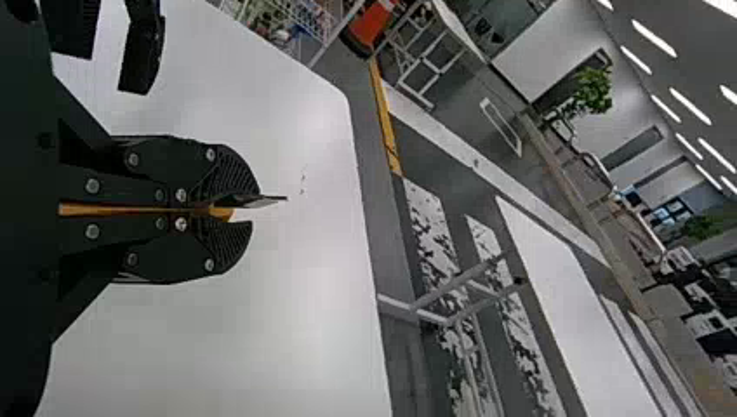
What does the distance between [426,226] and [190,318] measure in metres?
2.134

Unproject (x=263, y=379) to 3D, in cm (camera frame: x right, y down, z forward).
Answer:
(-12.1, 18.8, 40.9)

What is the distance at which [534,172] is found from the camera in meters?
5.718

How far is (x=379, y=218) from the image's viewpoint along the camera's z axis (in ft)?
7.032

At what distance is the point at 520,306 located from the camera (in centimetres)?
275.9

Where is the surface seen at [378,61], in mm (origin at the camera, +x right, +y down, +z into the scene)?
(35, -1421, 3683)

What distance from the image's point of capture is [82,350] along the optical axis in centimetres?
31.9

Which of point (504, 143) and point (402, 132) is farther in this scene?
point (504, 143)

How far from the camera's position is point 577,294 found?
4.441 ft

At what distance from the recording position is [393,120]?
3133mm

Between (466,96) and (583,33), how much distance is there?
377.2cm

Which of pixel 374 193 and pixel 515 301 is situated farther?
pixel 515 301

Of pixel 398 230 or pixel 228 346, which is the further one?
pixel 398 230

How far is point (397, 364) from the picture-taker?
5.251ft

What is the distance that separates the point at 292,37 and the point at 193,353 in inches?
53.96

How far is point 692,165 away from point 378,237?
30.671 ft

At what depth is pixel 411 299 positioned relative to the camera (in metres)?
1.913
